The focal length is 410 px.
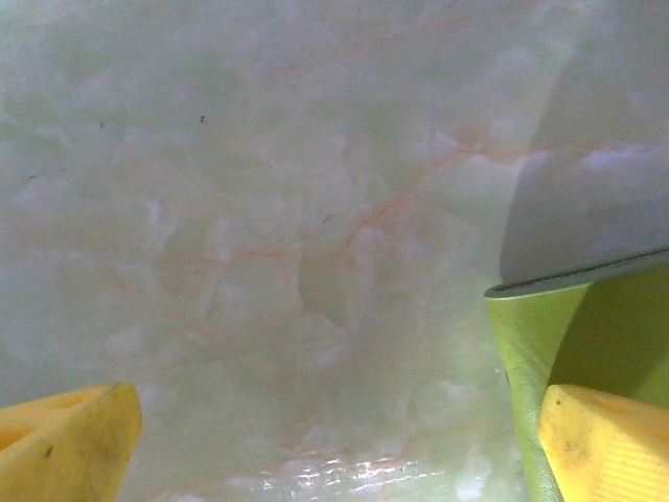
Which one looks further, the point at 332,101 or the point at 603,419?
the point at 332,101

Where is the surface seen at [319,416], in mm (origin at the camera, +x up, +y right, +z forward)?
(-45, -4, 112)

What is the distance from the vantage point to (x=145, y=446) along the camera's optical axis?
0.374 feet

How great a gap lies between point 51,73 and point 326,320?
10.3cm

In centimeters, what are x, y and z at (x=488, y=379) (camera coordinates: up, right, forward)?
(-3.5, 4.2, 11.0)

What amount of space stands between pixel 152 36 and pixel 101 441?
10.2 cm

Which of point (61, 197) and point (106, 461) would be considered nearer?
point (106, 461)

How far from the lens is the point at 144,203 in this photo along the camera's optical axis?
0.371ft

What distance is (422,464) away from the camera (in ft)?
0.365

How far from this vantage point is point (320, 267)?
0.111 meters

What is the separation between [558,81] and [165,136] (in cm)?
10.7

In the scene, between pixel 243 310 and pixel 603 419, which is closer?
pixel 603 419

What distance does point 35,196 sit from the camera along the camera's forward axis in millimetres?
114

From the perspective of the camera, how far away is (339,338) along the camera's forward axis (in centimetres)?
11.1

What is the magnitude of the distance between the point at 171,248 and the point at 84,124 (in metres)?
0.042

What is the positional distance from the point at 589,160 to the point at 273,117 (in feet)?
0.280

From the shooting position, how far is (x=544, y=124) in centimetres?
10.9

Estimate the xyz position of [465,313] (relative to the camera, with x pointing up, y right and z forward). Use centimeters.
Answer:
(-1.7, 3.5, 11.0)

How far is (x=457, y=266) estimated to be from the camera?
0.110m

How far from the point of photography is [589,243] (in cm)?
10.9

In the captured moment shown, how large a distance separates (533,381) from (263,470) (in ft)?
0.247
